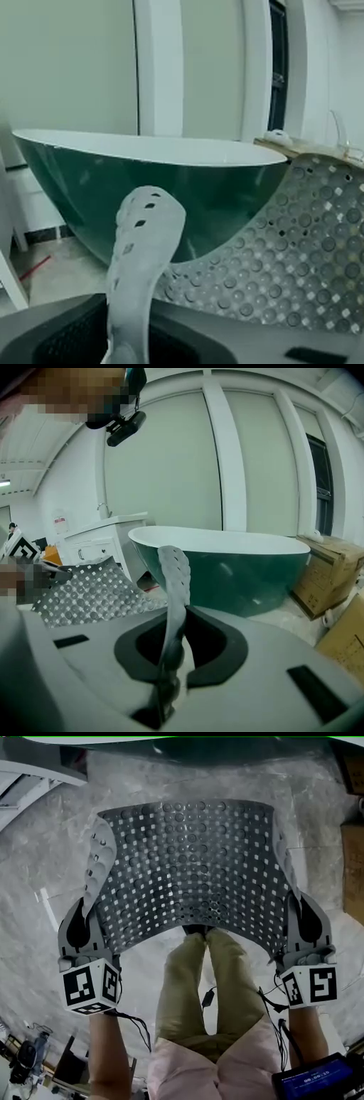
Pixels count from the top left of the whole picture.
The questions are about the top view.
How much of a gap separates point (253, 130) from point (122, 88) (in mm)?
1220

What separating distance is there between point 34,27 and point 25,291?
1283mm

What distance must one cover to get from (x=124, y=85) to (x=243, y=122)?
117.7 cm

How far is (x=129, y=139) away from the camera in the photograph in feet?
3.345

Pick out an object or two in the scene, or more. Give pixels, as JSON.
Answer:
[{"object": "tub", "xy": [207, 199]}]

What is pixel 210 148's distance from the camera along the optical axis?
1326 millimetres

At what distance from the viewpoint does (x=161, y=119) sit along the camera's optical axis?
116.9cm

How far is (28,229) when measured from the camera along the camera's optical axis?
774 millimetres

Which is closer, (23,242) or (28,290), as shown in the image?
(28,290)

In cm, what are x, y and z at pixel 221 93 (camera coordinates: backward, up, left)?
(-161.8, 71.7, -35.1)

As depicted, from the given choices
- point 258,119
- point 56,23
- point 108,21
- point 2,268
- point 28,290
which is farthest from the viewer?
point 258,119

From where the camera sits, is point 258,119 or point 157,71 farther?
point 258,119

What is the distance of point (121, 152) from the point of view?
38.63 inches

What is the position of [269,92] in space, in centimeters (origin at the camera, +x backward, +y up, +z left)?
(-170.6, 76.9, -79.1)

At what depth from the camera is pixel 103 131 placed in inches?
44.38

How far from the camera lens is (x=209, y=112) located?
5.230 feet

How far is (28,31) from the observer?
26.76 inches

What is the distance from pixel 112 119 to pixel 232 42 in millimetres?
1234
